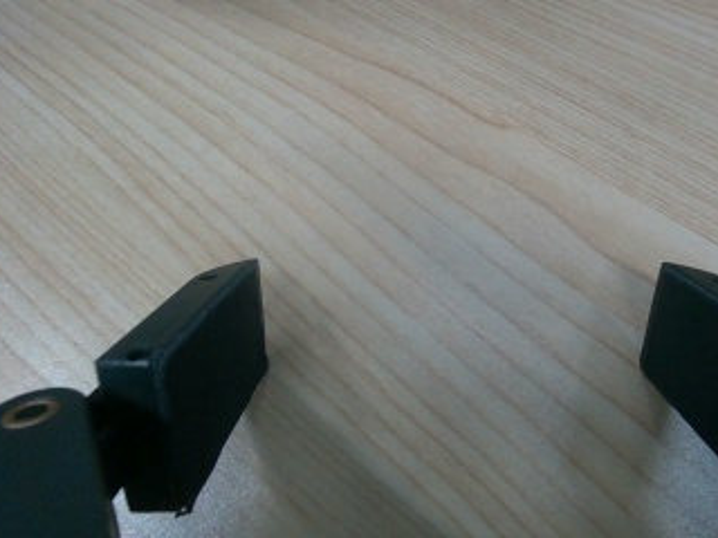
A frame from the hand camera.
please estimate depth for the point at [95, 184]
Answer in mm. 130
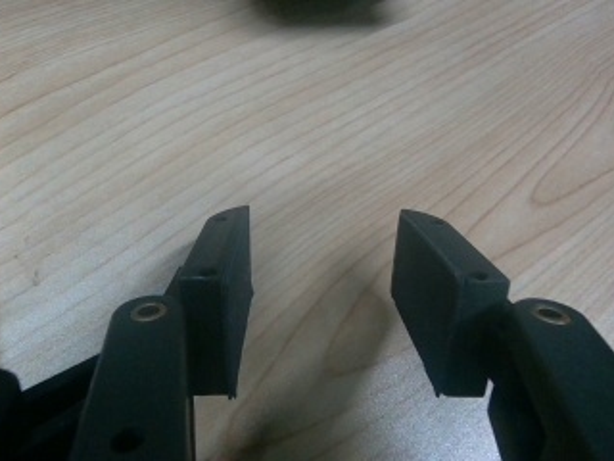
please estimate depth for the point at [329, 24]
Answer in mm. 166
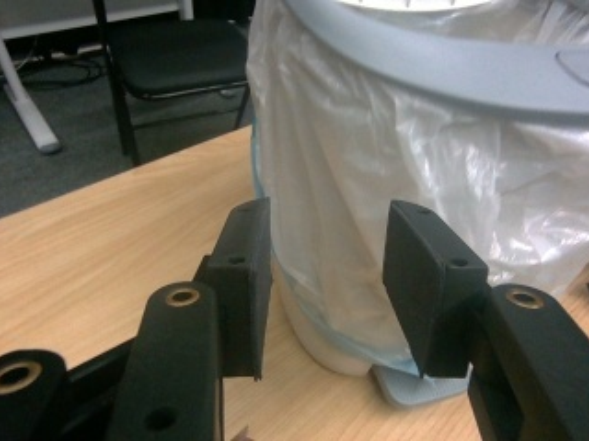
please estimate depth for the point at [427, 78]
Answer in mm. 130
